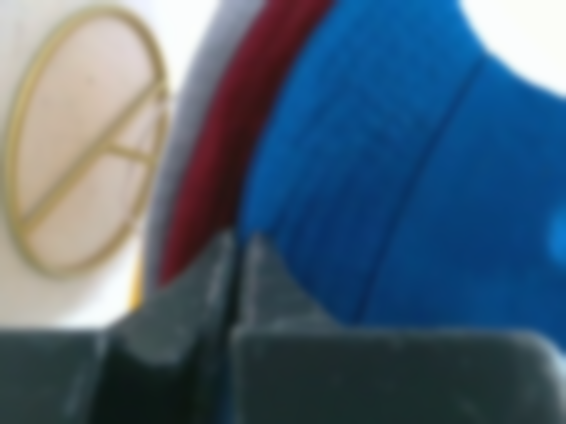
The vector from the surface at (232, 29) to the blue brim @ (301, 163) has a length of 43 mm.
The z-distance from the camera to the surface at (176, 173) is 149 mm.
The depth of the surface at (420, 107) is 184 mm.
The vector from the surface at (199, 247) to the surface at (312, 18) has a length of 76 mm.
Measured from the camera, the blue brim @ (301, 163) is 158 mm away.
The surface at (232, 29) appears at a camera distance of 145 mm.
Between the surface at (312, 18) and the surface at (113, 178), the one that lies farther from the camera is the surface at (113, 178).
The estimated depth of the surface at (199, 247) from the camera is 153 mm.
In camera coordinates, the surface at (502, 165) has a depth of 189 mm.
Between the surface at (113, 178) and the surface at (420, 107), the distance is 188 mm.
